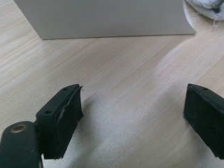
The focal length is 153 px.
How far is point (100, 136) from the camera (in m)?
0.102
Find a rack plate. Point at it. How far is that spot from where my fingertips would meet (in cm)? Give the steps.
Where the fingertips would meet: at (130, 94), depth ~ 11.4 cm
Rack plate: at (109, 17), depth ~ 11.7 cm
Forward = object depth - fingertip depth = 11.7 - 11.4 = 0.3 cm
Right of the fingertips ~ -1.6 cm
Down from the fingertips ~ -5.9 cm
Distance = sqrt(forward**2 + right**2 + down**2) = sqrt(0.3**2 + (-1.6)**2 + (-5.9)**2) = 6.1 cm
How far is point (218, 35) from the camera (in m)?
0.138
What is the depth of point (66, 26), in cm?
12.4
